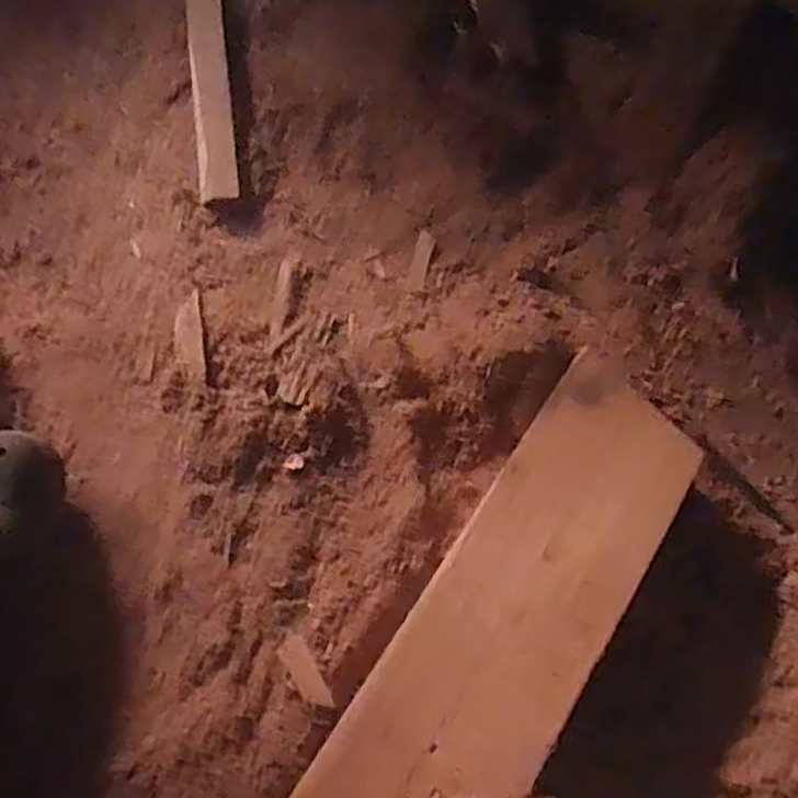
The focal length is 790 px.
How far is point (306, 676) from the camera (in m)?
0.552
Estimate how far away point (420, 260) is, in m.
0.758
